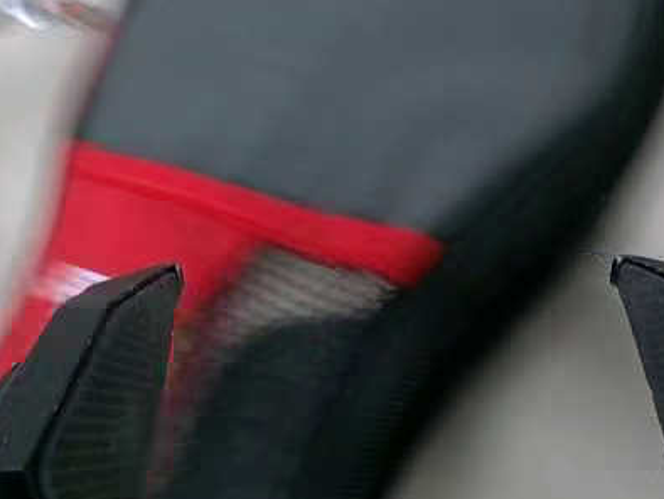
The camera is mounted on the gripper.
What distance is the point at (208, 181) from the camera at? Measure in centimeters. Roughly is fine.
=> Roughly 15 cm from the viewpoint.
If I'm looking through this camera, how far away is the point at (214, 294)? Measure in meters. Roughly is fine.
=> Depth: 0.14 m.
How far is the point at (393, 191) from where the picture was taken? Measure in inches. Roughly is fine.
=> Its depth is about 6 in.
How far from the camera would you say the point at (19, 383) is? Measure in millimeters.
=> Maybe 66 mm.
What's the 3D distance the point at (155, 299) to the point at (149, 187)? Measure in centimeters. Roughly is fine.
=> It comes to 7 cm.
